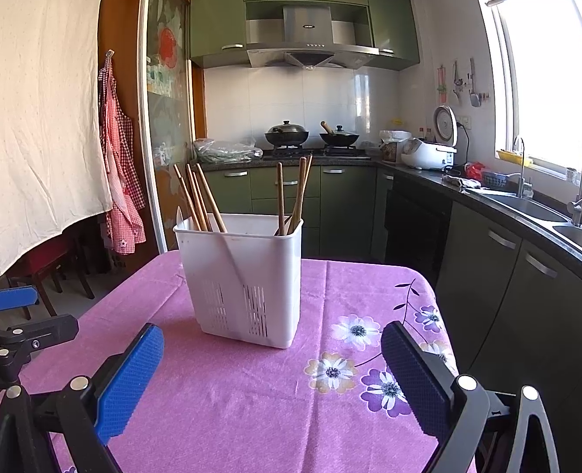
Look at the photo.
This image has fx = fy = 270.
hey which is further back, pixel (212, 388) or pixel (332, 154)
Pixel (332, 154).
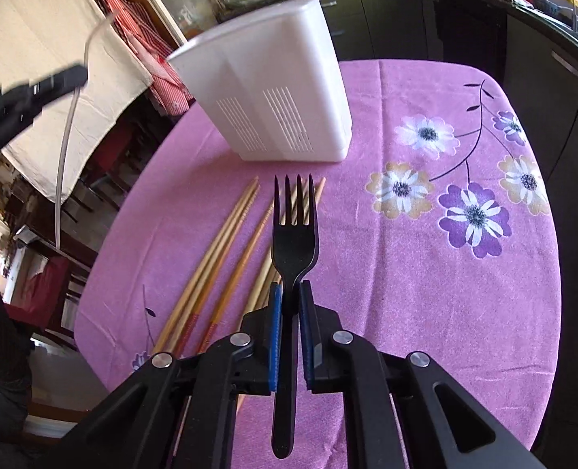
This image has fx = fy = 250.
hey which is further back, pixel (315, 235) or pixel (143, 209)
Pixel (143, 209).
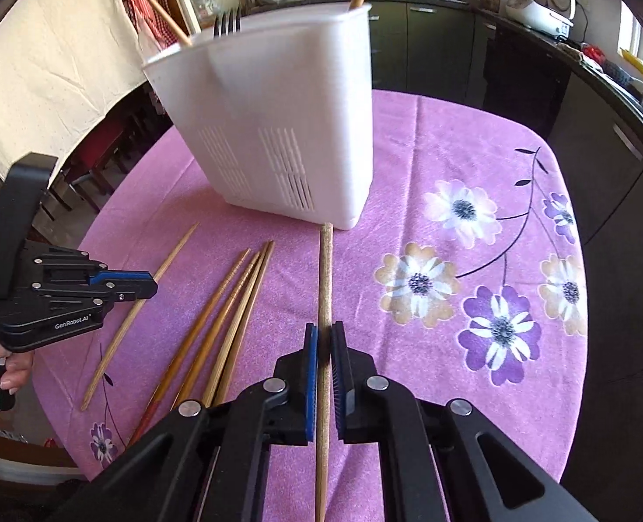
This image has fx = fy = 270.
hey which is further back, pixel (447, 129) or pixel (337, 38)
Pixel (447, 129).
